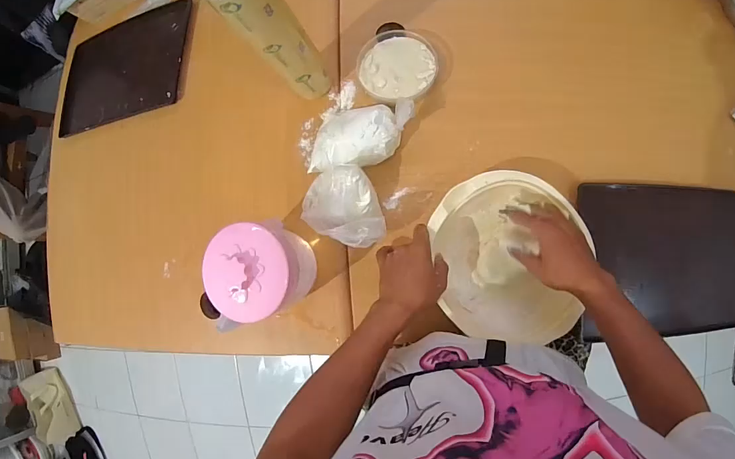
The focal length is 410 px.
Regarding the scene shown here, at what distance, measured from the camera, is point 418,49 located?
22.91 inches

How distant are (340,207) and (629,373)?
0.41m

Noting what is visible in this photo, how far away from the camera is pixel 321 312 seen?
23.78 inches

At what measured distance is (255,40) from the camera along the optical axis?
1.385ft

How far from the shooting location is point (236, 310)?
1.575ft

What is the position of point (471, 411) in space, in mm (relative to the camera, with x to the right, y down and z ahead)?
(87, 157, 318)

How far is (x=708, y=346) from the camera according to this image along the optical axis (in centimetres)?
109.3

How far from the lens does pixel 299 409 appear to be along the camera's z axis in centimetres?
38.3

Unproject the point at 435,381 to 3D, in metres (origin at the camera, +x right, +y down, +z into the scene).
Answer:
(0.065, 0.149, 0.377)

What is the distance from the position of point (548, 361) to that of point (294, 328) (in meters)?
0.38

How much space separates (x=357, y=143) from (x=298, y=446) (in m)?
0.39

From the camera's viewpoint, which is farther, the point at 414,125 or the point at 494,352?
the point at 414,125

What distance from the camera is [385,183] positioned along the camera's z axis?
0.60 m

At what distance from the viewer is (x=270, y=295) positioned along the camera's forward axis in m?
0.47

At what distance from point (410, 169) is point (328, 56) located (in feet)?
0.77

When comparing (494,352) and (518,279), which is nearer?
(494,352)

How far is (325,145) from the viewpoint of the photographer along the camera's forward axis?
571 millimetres

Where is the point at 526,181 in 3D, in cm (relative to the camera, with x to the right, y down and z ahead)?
(20.8, -6.6, 50.9)

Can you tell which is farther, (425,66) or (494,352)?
(425,66)

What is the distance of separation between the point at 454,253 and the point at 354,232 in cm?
15.2

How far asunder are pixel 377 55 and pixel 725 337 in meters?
1.57
